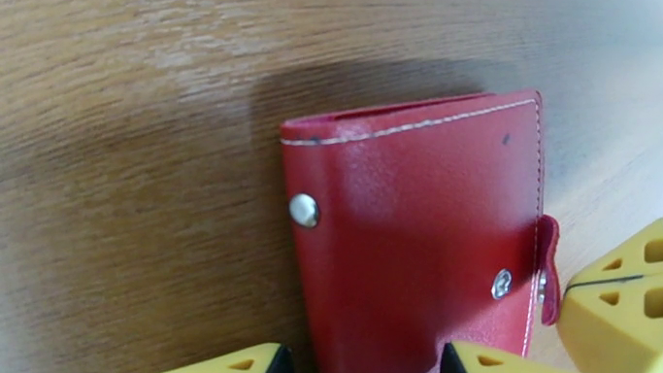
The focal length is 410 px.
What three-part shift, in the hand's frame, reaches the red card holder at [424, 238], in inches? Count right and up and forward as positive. [0.3, 1.1, 0.4]
